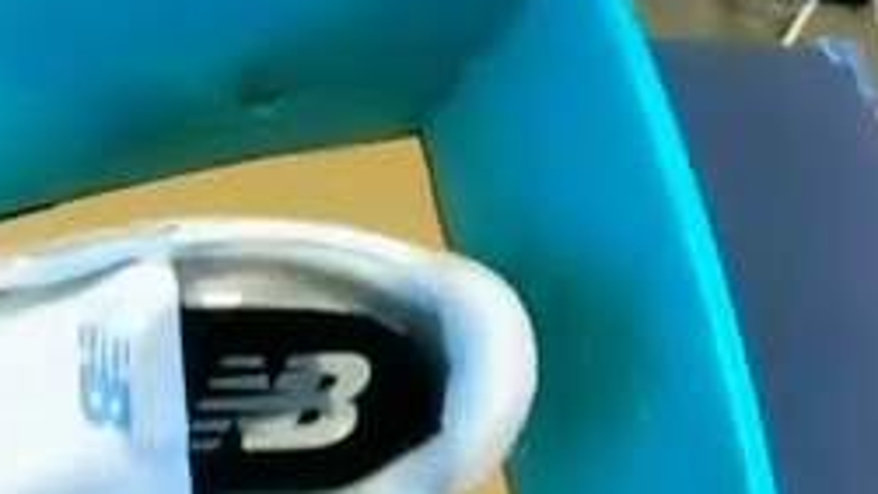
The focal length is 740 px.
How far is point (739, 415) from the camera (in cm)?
15.9
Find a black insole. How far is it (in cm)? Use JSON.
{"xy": [306, 397], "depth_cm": 16.6}
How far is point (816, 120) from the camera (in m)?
0.39
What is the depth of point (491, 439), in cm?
15.8
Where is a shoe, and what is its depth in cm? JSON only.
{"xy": [155, 408], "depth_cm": 13.7}
